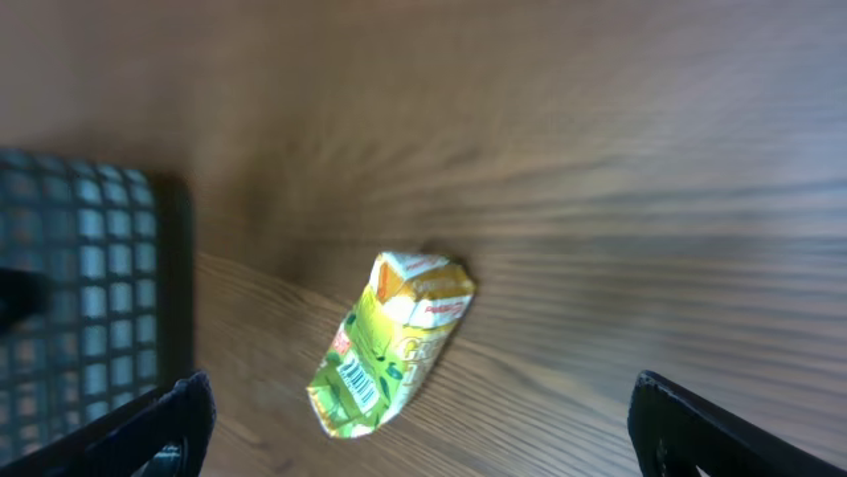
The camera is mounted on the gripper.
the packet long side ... 13 centimetres
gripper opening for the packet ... 6 centimetres
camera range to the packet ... 24 centimetres
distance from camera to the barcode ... 27 centimetres
